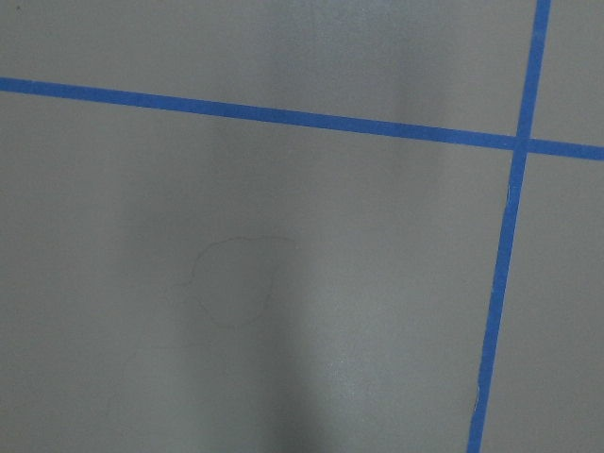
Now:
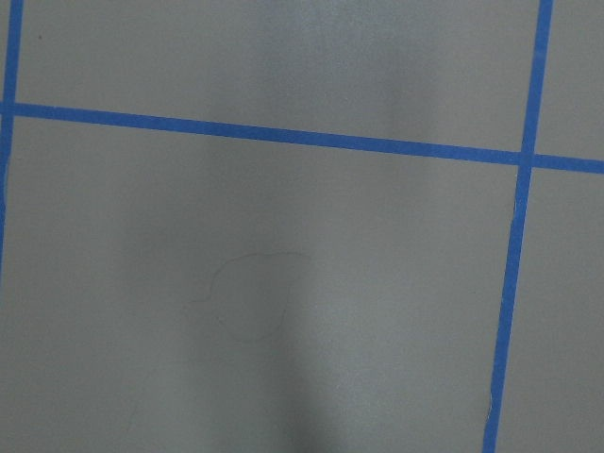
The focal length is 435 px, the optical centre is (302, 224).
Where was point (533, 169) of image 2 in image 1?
[528, 154]
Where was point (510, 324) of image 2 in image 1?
[500, 314]
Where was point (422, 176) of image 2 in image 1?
[412, 159]
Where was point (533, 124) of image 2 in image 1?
[530, 107]
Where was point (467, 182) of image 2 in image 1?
[459, 167]
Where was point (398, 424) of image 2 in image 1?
[383, 414]
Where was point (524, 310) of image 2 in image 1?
[515, 300]
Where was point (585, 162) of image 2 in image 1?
[583, 148]
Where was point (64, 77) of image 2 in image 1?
[43, 51]
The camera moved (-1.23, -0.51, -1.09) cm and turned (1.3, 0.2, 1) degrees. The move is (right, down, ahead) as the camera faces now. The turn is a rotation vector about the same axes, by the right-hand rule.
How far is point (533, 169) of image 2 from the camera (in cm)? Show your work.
Match in image 1: (528, 154)
Lens distortion: small
Corrected for the turn = (528, 154) rotated by (-1.3, -0.2, -1) degrees = (524, 160)
Disparity in x = 524 - 533 = -9 px, too small to triangulate
Depth by eye: about 33.1 cm
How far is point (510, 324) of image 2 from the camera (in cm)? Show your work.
Match in image 1: (500, 314)
Lens distortion: small
Corrected for the turn = (500, 314) rotated by (-1.3, -0.2, -1) degrees = (501, 321)
Disparity in x = 501 - 510 = -9 px, too small to triangulate
Depth by eye: about 33.7 cm
